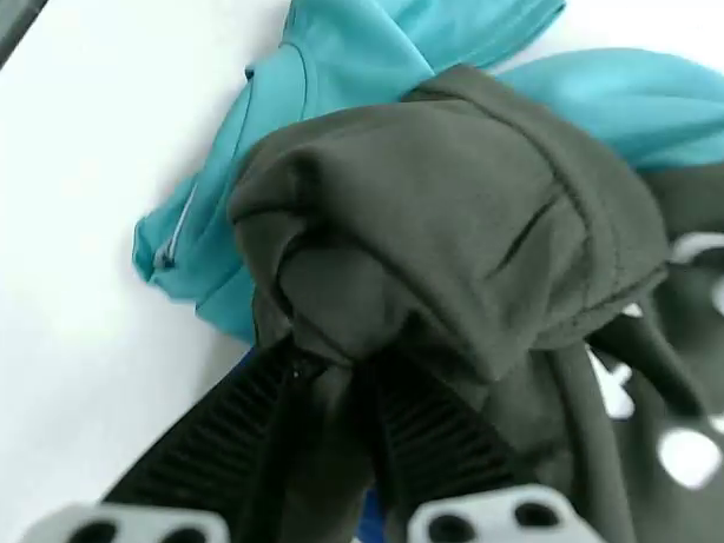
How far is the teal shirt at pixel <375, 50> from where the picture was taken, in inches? 8.0 in
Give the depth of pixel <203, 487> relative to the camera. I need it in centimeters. 8.3 cm
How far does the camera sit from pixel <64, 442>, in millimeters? 246 mm
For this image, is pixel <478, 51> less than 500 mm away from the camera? yes
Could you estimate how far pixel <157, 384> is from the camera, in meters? 0.242 m
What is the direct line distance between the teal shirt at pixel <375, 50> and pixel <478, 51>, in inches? 1.7 in
